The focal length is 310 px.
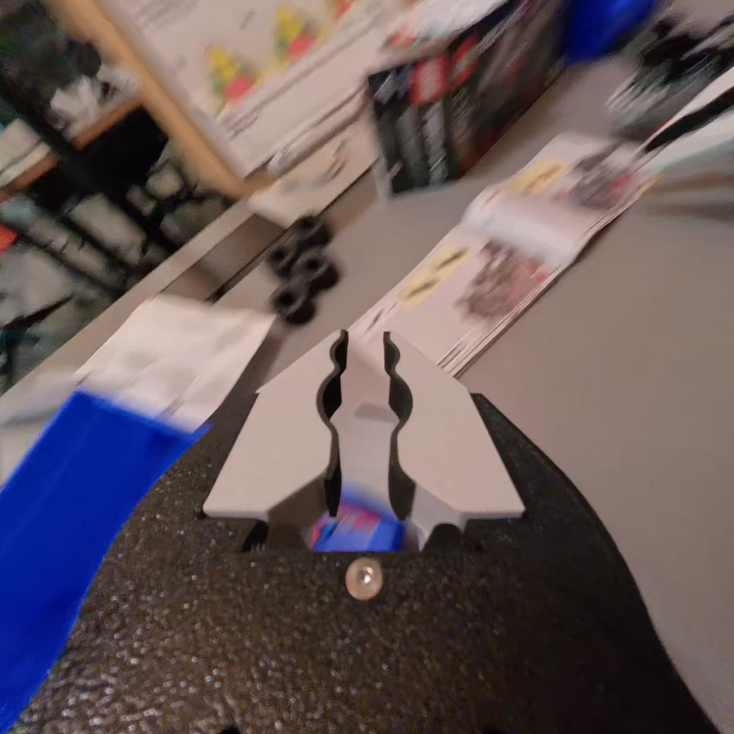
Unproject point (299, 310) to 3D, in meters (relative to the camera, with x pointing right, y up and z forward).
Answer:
(-0.077, 0.064, 0.351)

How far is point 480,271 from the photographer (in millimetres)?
325

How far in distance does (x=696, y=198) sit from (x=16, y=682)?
0.723 metres

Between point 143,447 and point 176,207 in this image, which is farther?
point 176,207

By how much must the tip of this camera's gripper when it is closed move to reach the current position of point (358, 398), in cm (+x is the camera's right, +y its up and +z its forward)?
(-0.9, -4.6, 15.1)

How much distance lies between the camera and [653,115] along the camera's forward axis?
1.052 ft

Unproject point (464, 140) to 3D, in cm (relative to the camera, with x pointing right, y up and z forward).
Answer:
(11.9, 27.6, 37.6)

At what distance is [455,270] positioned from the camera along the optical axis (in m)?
0.336

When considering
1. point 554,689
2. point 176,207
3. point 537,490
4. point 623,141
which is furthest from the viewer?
point 176,207

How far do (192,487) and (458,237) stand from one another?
14.29 inches

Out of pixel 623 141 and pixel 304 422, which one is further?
pixel 623 141

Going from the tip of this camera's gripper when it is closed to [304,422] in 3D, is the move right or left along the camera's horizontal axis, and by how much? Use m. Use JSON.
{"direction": "left", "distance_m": 0.017}

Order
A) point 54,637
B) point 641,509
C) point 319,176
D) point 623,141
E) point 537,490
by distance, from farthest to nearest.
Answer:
1. point 319,176
2. point 623,141
3. point 54,637
4. point 641,509
5. point 537,490

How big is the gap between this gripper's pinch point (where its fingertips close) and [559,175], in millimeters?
372

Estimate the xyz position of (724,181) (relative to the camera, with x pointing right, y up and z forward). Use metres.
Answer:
(0.348, 0.180, 0.300)

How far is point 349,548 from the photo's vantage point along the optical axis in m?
0.243

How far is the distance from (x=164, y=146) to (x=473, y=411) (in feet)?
6.828

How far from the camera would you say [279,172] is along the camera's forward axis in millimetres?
361

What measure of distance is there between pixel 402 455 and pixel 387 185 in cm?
43.3

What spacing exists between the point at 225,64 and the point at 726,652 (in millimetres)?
599

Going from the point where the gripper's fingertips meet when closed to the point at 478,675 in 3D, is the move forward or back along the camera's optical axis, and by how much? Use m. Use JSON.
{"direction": "back", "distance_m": 0.112}

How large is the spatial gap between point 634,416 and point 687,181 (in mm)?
268

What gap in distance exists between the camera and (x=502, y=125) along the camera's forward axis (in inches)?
16.28

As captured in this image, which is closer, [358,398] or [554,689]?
[554,689]

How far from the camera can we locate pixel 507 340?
0.943ft

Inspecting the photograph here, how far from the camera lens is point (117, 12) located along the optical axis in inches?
10.80

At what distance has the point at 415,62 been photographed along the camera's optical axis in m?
0.305
